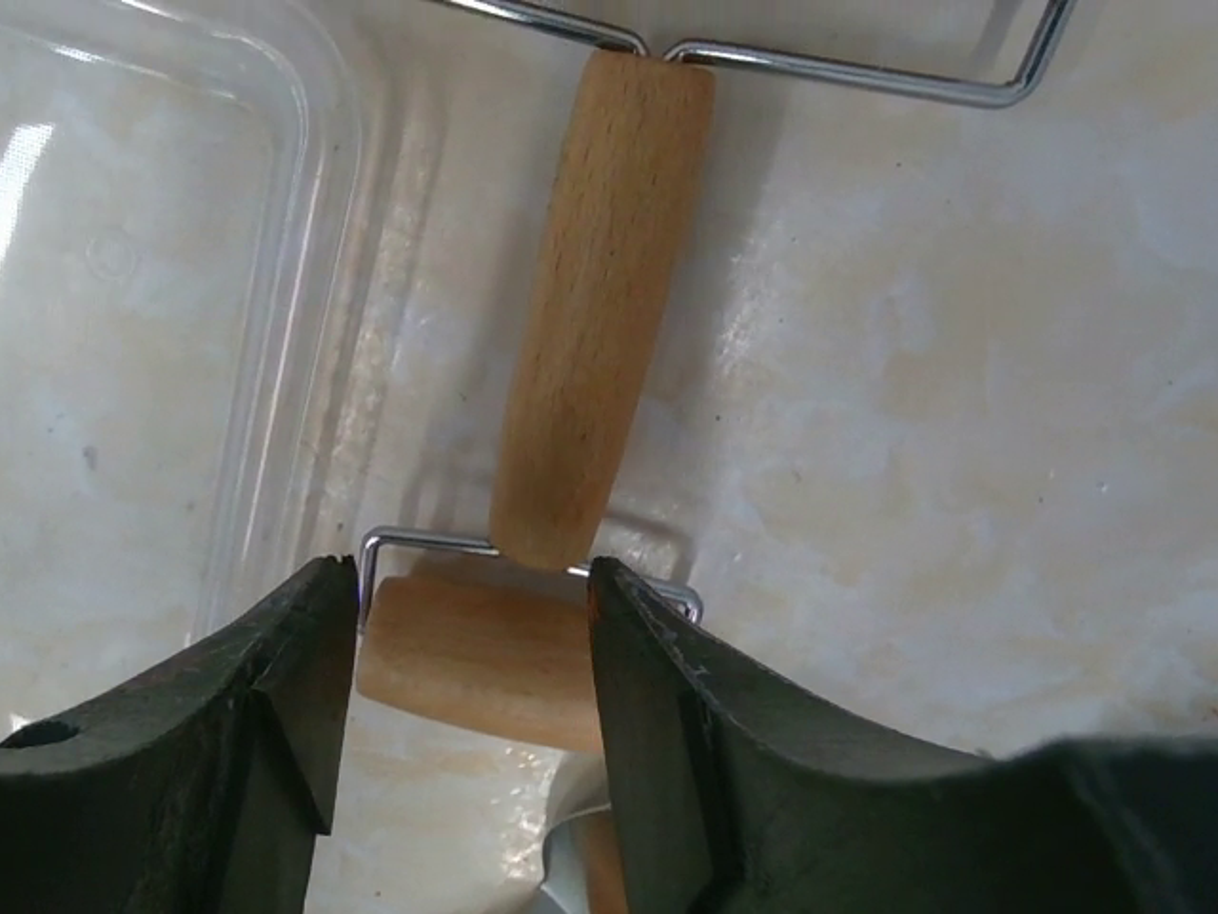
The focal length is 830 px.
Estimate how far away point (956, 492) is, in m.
0.166
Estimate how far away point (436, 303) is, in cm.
16.6
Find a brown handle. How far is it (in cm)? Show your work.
Pixel: (625, 200)
Endpoints: (539, 568), (656, 62)
Size in pixels = √((656 - 539)² + (568 - 62)²) = 519 px
Actual size ≈ 9.0 cm
Depth = focal length · actual size / size in pixels = 830 · 9.0 / 519 = 14.4 cm
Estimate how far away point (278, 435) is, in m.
0.182
